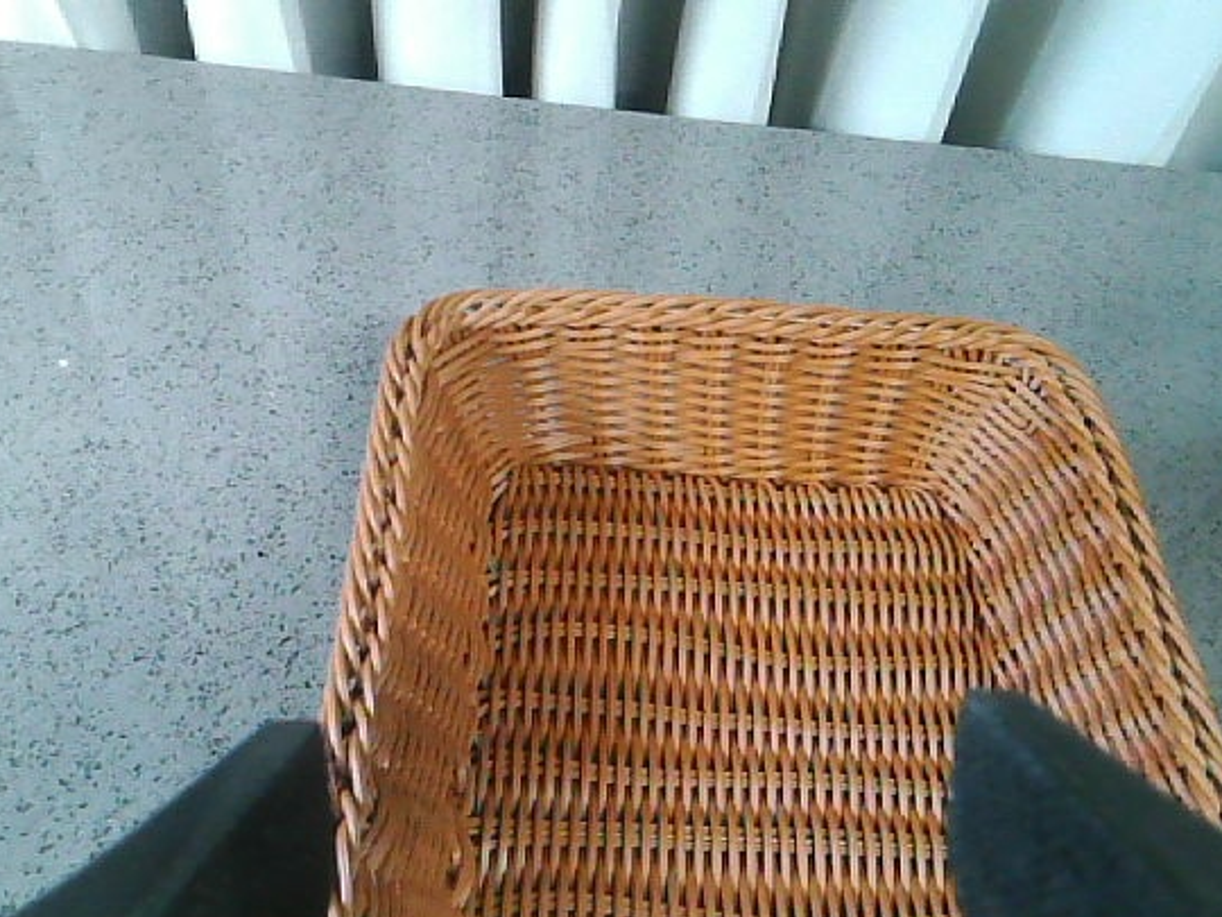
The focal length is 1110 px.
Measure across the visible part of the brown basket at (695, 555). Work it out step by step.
True size ≈ 24.4 cm
Edge pixels: (329, 688), (1205, 688)
Apparent size = 1205 - 329 = 876 px
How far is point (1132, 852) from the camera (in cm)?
8.0
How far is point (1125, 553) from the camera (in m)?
0.347
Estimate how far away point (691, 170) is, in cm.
54.9
